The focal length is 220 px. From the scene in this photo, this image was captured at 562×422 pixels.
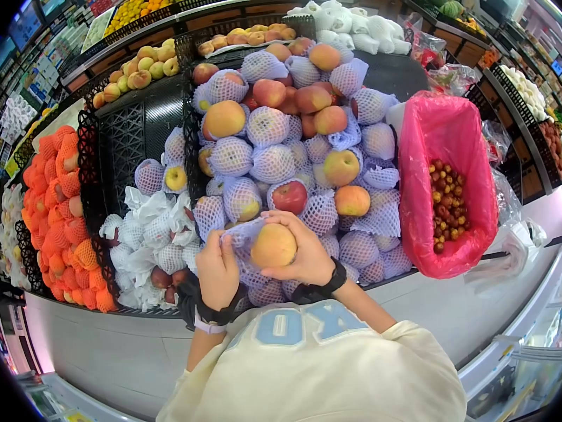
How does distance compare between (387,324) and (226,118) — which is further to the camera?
(226,118)

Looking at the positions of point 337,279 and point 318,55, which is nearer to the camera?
point 337,279

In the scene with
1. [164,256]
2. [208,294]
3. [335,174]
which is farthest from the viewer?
[164,256]

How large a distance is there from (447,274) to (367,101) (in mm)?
459

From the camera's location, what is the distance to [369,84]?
504 mm

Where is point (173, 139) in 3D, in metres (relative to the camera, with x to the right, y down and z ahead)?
(-0.258, -0.166, 0.445)

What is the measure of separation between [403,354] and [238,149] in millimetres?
435

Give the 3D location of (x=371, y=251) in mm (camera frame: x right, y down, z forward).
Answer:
(191, 89, 426)

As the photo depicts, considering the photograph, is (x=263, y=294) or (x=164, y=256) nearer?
(x=263, y=294)

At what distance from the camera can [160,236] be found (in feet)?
1.555

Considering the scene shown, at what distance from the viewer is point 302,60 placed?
422mm

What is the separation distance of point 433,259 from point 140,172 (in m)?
0.710

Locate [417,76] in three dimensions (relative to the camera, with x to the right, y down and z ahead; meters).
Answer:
(0.472, -0.463, 0.524)

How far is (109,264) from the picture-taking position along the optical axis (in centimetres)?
47.2

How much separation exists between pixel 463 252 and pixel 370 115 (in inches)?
16.37

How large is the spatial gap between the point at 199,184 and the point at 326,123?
1.013ft

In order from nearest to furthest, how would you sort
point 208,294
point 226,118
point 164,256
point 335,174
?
1. point 208,294
2. point 226,118
3. point 335,174
4. point 164,256

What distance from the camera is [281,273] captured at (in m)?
0.298

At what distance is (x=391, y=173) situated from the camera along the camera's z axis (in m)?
0.395

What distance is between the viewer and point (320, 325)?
251 millimetres

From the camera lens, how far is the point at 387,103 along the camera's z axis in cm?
40.3

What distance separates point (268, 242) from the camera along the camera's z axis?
29.8 cm

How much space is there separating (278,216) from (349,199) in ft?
0.572
